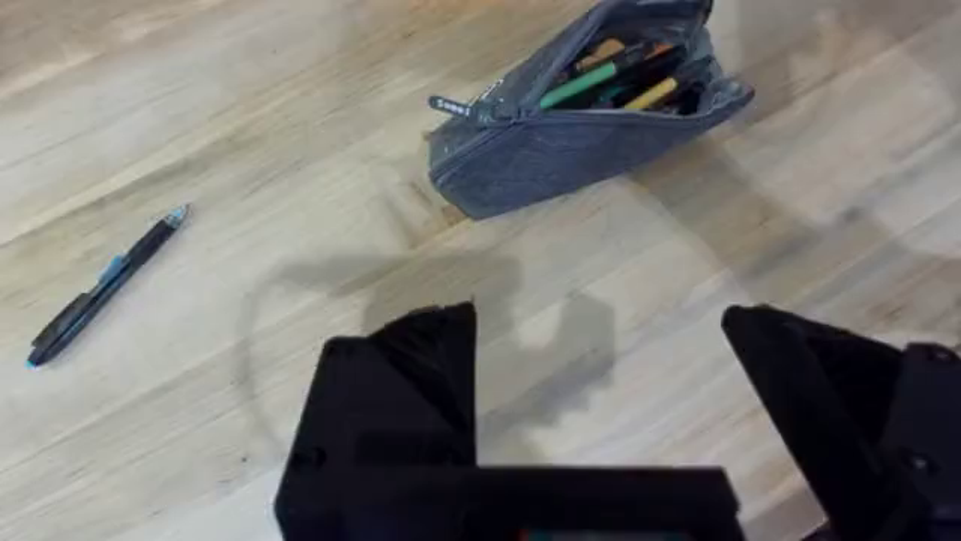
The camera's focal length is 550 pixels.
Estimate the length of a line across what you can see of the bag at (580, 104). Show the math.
True span ≈ 24.0 cm
Endpoints: (433, 184), (710, 35)
Span in pixels = √((710 − 433)² + (184 − 35)²) = 315 px
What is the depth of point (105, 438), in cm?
37.8
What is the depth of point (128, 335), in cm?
38.4
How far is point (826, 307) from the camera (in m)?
0.457
